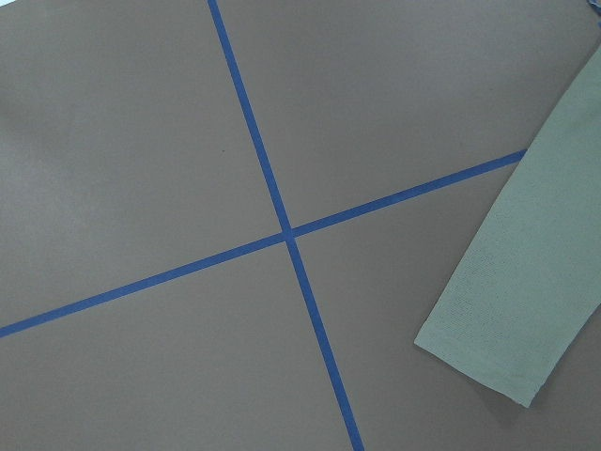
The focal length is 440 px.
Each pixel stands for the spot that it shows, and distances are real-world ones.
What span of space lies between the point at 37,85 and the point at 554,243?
1.996 feet

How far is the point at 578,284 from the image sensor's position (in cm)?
42.9

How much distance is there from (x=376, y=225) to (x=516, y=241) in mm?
141

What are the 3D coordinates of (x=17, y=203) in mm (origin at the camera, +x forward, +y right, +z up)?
(497, -324, 28)

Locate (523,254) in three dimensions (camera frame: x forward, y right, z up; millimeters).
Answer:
(439, 224, -26)

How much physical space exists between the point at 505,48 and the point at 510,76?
0.034 m

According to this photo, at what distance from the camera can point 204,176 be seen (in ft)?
1.587

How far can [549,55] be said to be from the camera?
0.476 meters

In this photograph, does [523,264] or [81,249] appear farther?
[81,249]

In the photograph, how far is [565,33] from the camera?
479 millimetres

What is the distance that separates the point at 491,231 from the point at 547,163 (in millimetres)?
94

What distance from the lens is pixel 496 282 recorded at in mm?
436

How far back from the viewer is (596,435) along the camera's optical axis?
15.91 inches

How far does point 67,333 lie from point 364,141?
0.379 m

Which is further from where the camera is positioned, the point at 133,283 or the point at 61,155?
the point at 61,155

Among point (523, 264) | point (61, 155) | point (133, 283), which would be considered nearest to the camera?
point (523, 264)

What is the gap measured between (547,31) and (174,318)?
0.513 m

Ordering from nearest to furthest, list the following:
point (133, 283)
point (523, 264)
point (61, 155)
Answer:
point (523, 264) → point (133, 283) → point (61, 155)

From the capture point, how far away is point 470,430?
0.414 metres

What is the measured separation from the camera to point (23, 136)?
512mm

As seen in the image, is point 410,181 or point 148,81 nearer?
point 410,181

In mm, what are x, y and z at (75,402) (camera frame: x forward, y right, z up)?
(450, -233, -180)

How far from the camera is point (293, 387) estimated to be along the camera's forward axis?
434 millimetres
